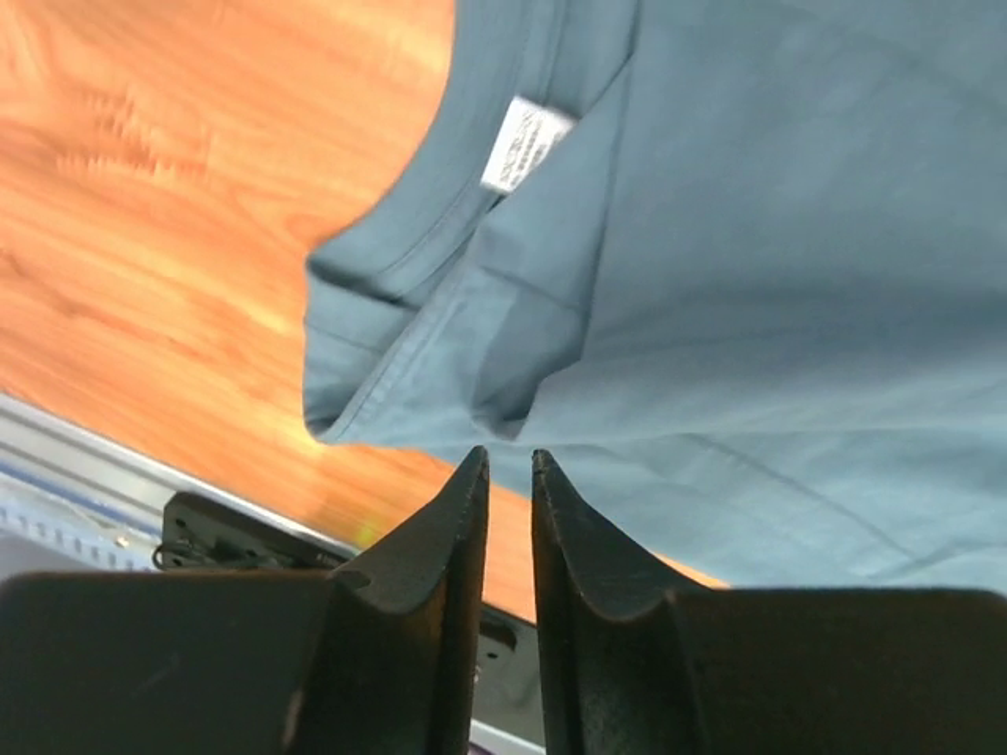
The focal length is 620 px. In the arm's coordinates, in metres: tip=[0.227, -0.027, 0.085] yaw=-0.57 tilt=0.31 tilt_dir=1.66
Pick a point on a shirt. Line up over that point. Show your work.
Shirt: at (756, 283)
Where the gripper would land: (554, 319)
Gap right in the picture ≈ 0.060 m
Gap up in the picture ≈ 0.021 m
Picture right, in the arm's axes = (cos(yaw), sin(yaw)) = (cos(-0.57), sin(-0.57)) = (0.842, -0.540)
Picture up, in the arm's axes = (-sin(yaw), cos(yaw)) = (0.540, 0.842)
Move = gap right × picture right + gap up × picture up = 0.060 × (0.842, -0.540) + 0.021 × (0.540, 0.842) = (0.062, -0.015) m
New position = tip + move = (0.227, -0.027) + (0.062, -0.015) = (0.289, -0.042) m
Distance to move = √(0.062² + (-0.015)²) = 0.064 m
Lined up before moving (within 0.02 m)? 0.064 ≥ 0.02, so no
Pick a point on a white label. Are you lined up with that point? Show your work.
White label: at (524, 142)
Where the gripper would land: (554, 319)
Gap right in the picture ≈ -0.011 m
Gap up in the picture ≈ 0.057 m
Picture right, in the arm's axes = (cos(yaw), sin(yaw)) = (cos(-0.57), sin(-0.57)) = (0.842, -0.540)
Picture up, in the arm's axes = (-sin(yaw), cos(yaw)) = (0.540, 0.842)
Move = gap right × picture right + gap up × picture up = -0.011 × (0.842, -0.540) + 0.057 × (0.540, 0.842) = (0.022, 0.054) m
New position = tip + move = (0.227, -0.027) + (0.022, 0.054) = (0.249, 0.027) m
Distance to move = √(0.022² + 0.054²) = 0.058 m
Lined up (within 0.02 m)? 0.058 ≥ 0.02, so no
